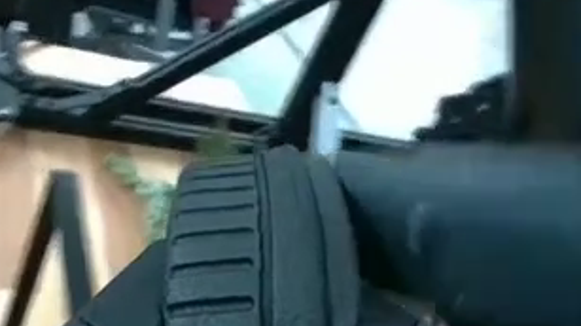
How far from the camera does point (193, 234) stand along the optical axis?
3.58 inches

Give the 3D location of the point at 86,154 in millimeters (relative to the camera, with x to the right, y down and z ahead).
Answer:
(-199, -8, 573)

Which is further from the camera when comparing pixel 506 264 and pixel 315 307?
pixel 506 264

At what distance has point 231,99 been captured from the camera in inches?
29.27

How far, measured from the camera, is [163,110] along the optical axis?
652 mm

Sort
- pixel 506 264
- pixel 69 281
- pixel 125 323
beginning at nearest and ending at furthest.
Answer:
pixel 125 323, pixel 506 264, pixel 69 281

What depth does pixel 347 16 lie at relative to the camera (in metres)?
0.627

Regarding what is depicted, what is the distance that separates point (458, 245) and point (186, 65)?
49.9 centimetres

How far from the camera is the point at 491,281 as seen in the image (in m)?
0.124

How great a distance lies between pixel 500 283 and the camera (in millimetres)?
123

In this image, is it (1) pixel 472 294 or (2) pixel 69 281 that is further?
(2) pixel 69 281

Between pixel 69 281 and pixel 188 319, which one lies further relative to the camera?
pixel 69 281

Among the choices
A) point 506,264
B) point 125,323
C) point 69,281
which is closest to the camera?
point 125,323

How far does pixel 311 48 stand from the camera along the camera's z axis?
65.3 centimetres

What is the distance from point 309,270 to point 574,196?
0.214 feet

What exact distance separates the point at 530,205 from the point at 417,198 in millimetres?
20

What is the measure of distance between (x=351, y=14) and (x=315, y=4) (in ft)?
0.136

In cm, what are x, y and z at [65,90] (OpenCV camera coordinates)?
(-22.5, -7.3, 58.7)

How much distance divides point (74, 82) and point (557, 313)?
574 millimetres

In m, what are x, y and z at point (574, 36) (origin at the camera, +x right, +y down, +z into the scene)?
(0.076, -0.034, 0.183)

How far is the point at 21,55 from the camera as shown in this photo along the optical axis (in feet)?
1.955

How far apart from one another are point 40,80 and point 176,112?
0.493 ft

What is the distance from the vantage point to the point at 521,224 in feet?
0.407
